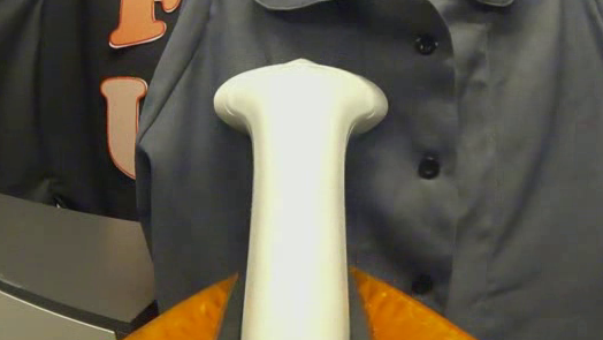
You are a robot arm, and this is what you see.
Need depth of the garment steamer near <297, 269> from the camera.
120 millimetres
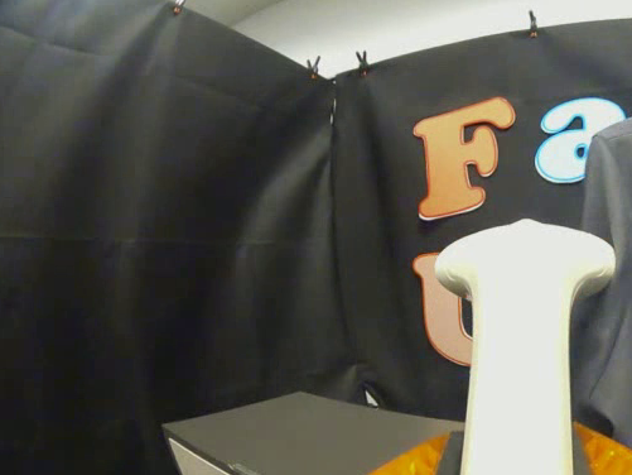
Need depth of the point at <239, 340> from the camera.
983 millimetres
